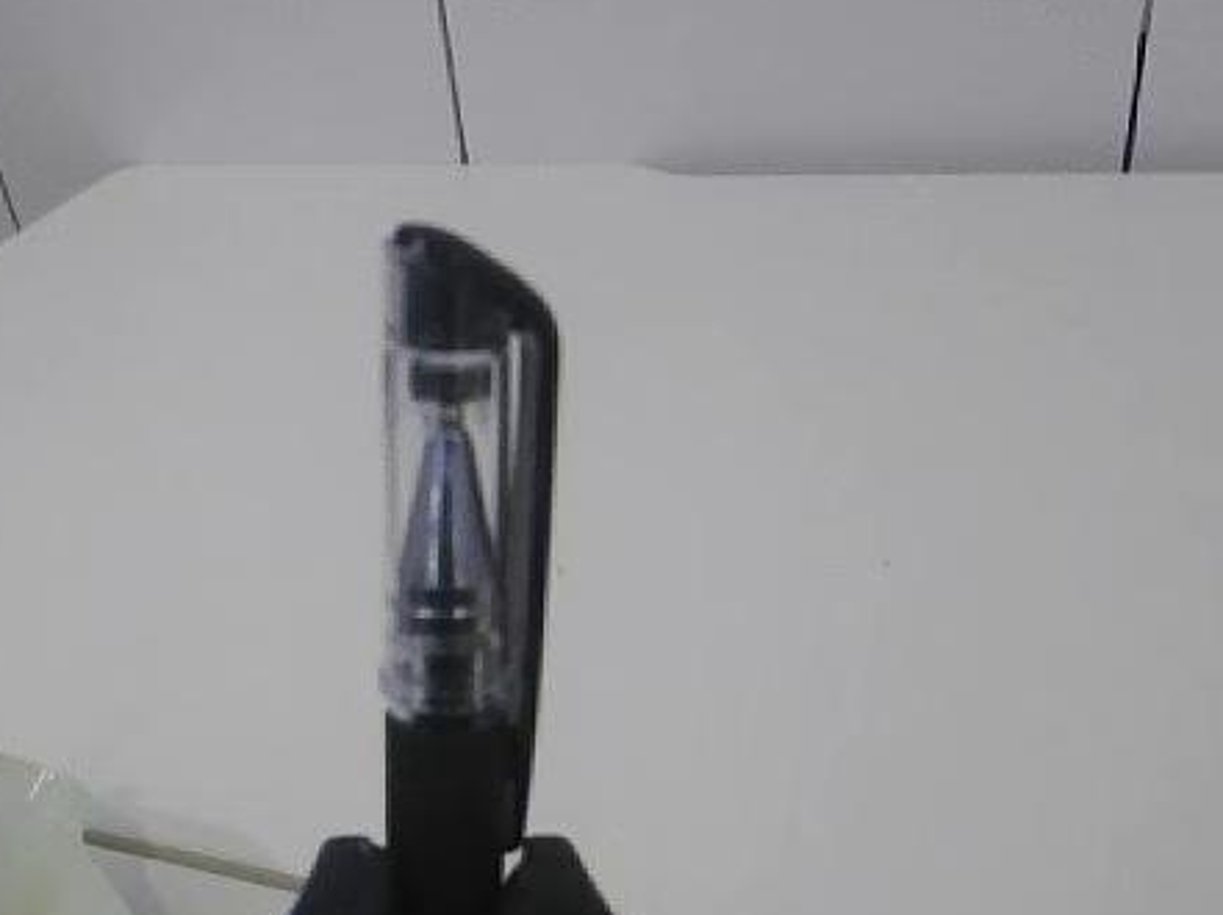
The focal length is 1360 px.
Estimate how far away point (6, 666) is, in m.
0.525
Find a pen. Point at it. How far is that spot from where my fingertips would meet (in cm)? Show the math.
Where the fingertips would meet: pixel (439, 879), depth ≈ 12.1 cm
Pen: pixel (467, 328), depth ≈ 9.9 cm
Ahead = object depth - fingertip depth = 9.9 - 12.1 = -2.2 cm
Right of the fingertips ≈ 0.2 cm
Down from the fingertips ≈ -4.5 cm
Straight-line distance = sqrt(ahead^2 + right^2 + down^2) = sqrt((-2.2)^2 + 0.2^2 + (-4.5)^2) = 5.0 cm
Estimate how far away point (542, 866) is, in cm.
10.9
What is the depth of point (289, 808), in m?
0.434
